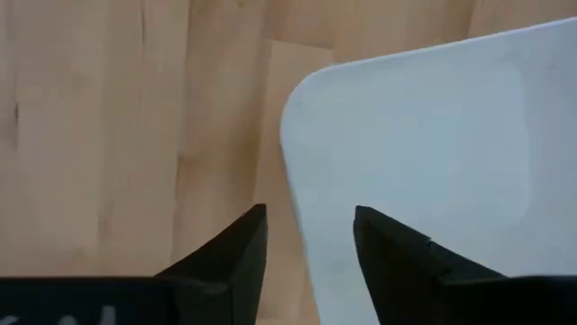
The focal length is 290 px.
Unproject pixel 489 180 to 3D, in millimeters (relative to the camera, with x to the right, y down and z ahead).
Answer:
(142, 11, 202)

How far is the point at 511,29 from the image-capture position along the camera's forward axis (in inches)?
8.12

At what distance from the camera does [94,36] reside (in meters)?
0.171

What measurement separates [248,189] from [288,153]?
1.40 inches

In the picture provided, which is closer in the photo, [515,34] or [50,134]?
[50,134]

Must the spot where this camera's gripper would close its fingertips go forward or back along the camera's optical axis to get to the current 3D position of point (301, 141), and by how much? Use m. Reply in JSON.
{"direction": "forward", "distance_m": 0.077}

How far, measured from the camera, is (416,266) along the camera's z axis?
6.6cm

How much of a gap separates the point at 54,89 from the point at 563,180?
13.52 inches

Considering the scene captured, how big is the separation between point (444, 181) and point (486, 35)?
108mm

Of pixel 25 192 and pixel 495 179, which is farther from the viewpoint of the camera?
pixel 495 179

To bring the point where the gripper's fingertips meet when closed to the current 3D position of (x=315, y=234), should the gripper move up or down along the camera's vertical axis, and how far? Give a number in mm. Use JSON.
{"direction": "down", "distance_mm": 28}

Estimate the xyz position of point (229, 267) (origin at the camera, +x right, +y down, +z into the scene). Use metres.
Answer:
(-0.012, 0.022, 0.061)

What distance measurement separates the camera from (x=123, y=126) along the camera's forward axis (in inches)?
7.06

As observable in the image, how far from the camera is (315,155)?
0.612 feet

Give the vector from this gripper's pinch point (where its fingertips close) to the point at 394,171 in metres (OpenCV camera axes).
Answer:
(0.061, -0.014, 0.083)

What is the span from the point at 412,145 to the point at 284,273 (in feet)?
0.404

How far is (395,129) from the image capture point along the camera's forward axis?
189 millimetres

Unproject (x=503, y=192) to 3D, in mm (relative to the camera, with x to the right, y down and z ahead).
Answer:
(154, 20, 205)

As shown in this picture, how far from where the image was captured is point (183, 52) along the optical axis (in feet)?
0.588

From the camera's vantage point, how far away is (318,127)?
0.606 feet

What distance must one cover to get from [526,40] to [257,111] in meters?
0.190

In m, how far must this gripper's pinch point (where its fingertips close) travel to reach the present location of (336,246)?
0.100

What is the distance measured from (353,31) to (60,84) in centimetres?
18.4

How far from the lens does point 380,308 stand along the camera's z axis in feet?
0.280
